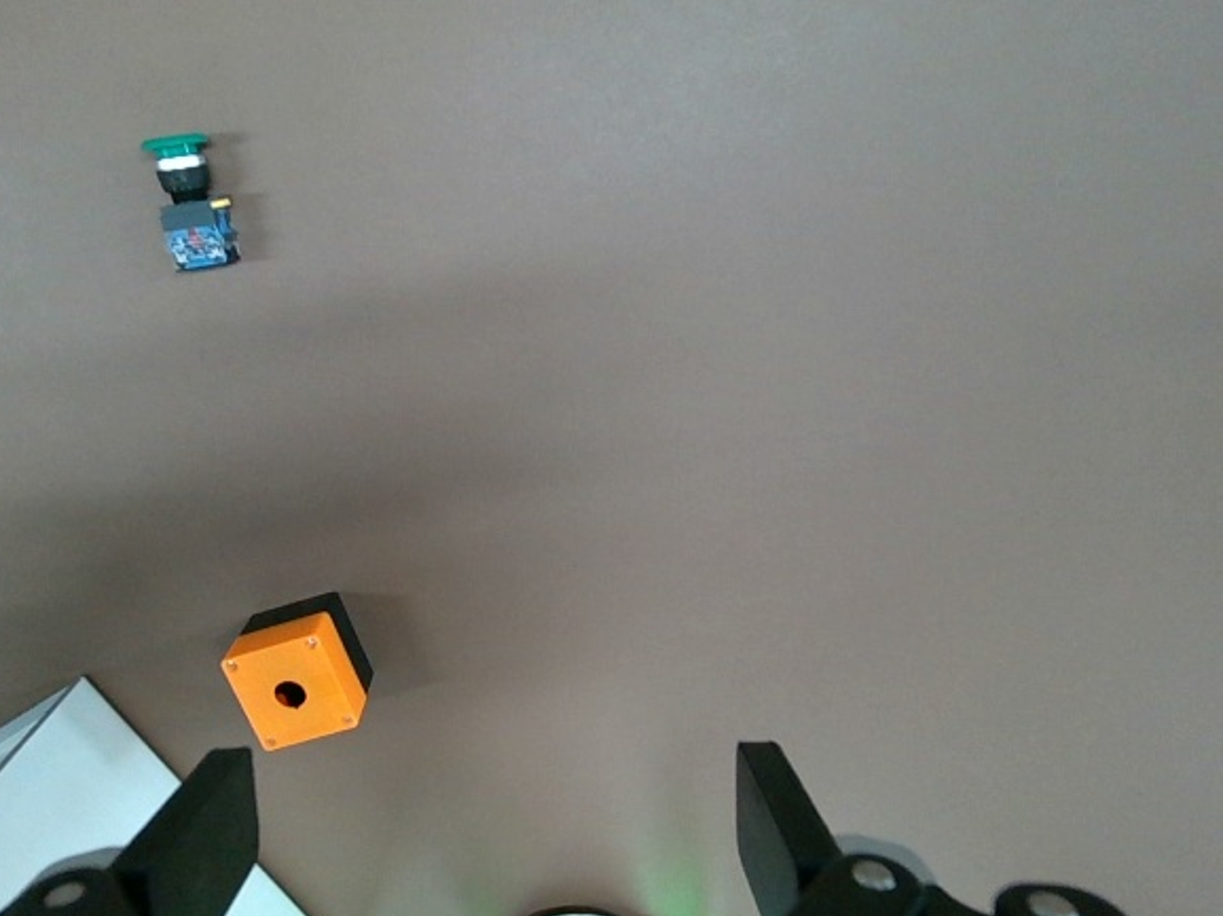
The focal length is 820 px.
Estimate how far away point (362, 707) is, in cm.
59.0
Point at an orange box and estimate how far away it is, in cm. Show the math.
Pixel: (299, 669)
Edges: (270, 610), (327, 736)
Apparent size = sqrt((327 - 270)^2 + (736 - 610)^2) = 138 px
Physical size: about 10.1 cm
Distance from the camera = focal length * physical size / apparent size = 820 * 10.1 / 138 = 60.0 cm
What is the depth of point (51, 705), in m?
0.60
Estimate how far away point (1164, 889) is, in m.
0.72
